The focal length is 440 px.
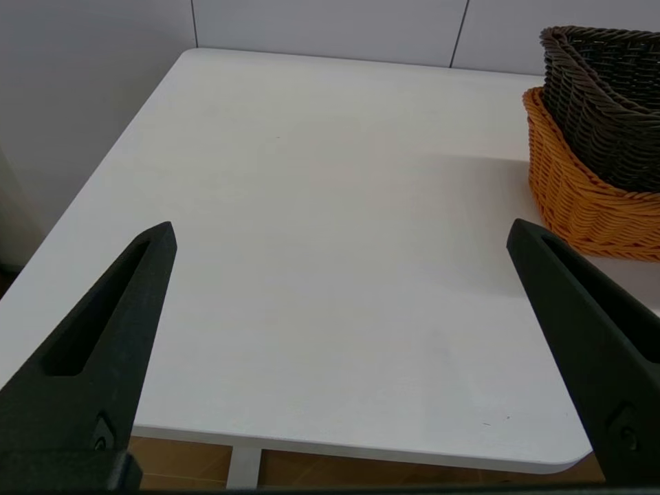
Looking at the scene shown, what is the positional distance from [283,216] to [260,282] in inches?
3.30

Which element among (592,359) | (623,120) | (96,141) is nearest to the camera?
(592,359)

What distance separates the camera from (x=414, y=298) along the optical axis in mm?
363

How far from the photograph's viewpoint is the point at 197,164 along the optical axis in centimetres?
46.3

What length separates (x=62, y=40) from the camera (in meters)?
0.67

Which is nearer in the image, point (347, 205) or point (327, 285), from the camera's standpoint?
point (327, 285)

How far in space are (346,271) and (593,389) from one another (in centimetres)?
29.2

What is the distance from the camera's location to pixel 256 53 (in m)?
0.67

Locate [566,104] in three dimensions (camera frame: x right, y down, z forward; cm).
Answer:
(21.2, -12.8, 40.3)

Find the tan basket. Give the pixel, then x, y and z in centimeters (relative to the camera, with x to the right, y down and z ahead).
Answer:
(612, 214), at (23.2, -2.7, 37.0)

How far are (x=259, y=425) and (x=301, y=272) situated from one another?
134 millimetres

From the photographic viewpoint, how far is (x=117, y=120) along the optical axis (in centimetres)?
76.6

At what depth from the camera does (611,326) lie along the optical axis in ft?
0.27

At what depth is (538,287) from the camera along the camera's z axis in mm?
107

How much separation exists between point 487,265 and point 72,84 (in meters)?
0.71

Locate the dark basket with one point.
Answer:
(652,104)

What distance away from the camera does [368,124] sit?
0.56 metres

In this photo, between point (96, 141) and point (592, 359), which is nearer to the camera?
point (592, 359)

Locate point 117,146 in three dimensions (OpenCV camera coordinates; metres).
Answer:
(-0.229, -0.108, 0.470)
